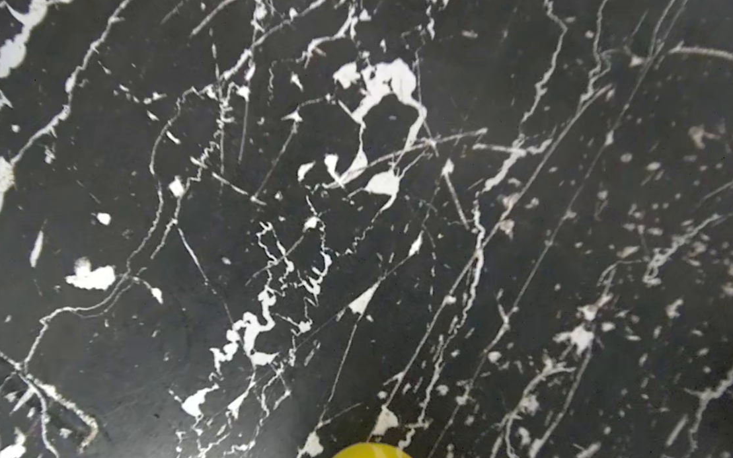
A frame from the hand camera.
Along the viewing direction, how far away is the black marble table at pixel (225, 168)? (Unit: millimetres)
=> 138 mm
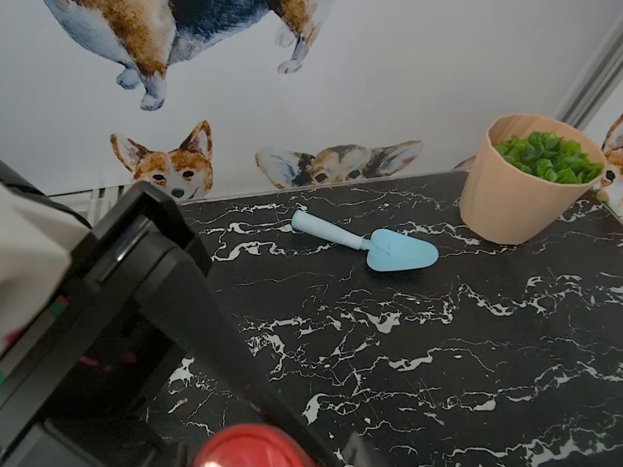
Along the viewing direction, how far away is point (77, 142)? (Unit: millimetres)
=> 472 mm
